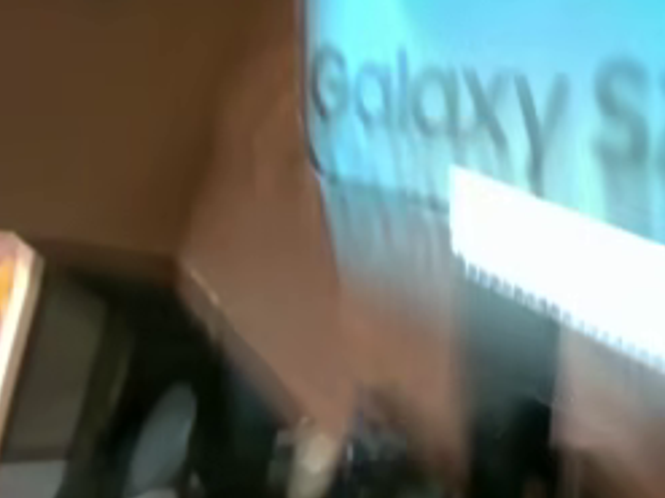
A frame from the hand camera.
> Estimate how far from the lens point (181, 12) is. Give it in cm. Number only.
82.8
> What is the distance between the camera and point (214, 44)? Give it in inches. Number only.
33.5
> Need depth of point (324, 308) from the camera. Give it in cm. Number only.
63.7
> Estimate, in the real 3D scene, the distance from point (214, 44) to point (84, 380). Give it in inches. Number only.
65.3
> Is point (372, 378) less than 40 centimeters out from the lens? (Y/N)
N.
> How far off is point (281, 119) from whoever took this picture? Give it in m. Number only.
0.728
